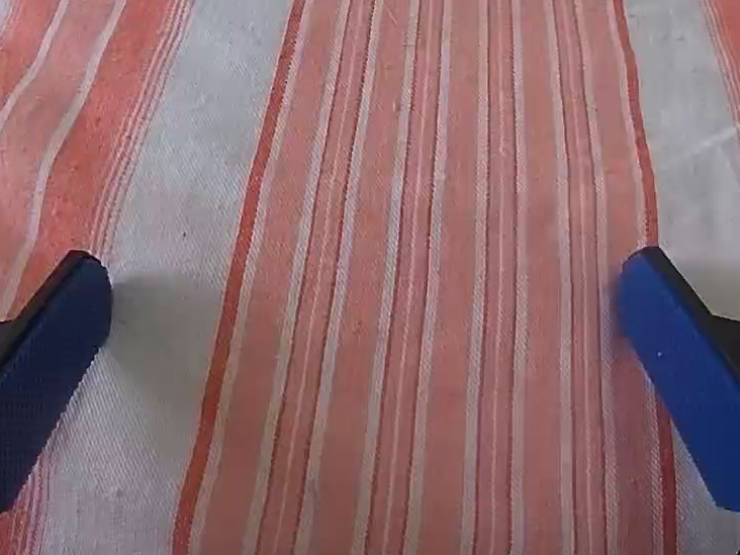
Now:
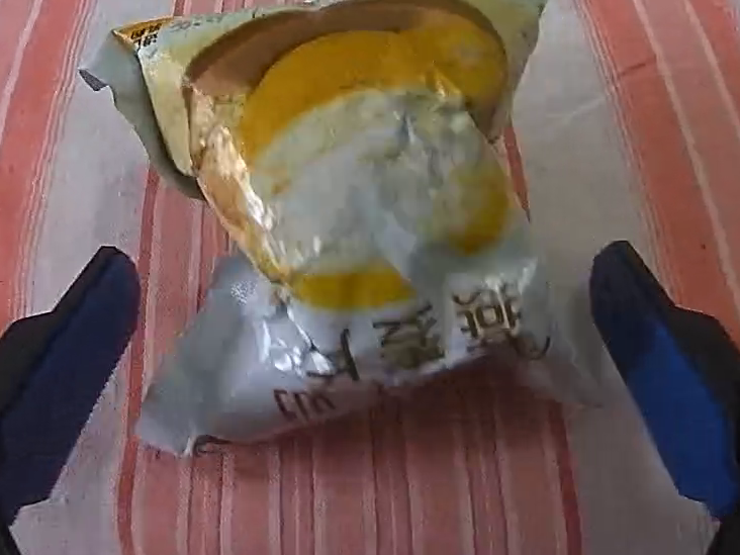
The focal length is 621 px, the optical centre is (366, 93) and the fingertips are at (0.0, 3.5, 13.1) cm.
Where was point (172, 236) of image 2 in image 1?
[279, 216]
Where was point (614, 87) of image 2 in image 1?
out of view
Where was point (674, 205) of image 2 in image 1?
out of view
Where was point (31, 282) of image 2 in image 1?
[109, 247]
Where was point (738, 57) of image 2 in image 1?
out of view
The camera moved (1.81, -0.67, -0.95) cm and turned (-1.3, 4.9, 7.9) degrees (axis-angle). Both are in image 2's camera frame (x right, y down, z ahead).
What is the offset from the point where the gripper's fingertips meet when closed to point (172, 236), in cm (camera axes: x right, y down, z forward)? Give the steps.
Same point in image 1: (279, 216)
Lens distortion: too large to triangulate
Depth by eye ≈ 12.7 cm
Right of the camera ≈ -4.2 cm
Down from the camera ≈ 3.1 cm
From the fingertips = (right, down, depth) − fingertips = (-4.2, 3.1, 12.7) − (0.0, 3.5, 13.1) = (-4.2, -0.4, -0.4) cm
Between the fingers? maybe
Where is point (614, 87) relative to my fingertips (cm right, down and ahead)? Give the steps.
Same point in image 1: out of view, so can't triangulate
Depth by eye ≈ 14.8 cm
Right of the camera ≈ 6.3 cm
Down from the camera ≈ -0.1 cm
From the fingertips = (right, down, depth) − fingertips = (6.3, -0.1, 14.8) − (0.0, 3.5, 13.1) = (6.3, -3.6, 1.7) cm
Between the fingers? no
